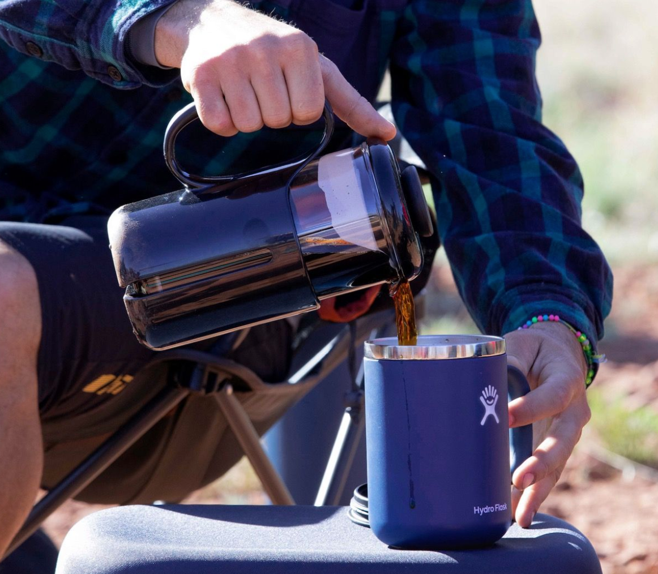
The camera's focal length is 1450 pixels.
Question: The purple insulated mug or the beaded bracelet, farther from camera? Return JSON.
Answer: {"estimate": "beaded bracelet"}

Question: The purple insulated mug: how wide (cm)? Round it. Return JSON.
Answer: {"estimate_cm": 11}

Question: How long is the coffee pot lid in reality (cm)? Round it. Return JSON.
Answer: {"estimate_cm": 10}

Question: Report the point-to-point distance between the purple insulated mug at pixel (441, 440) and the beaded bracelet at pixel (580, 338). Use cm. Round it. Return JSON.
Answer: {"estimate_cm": 28}

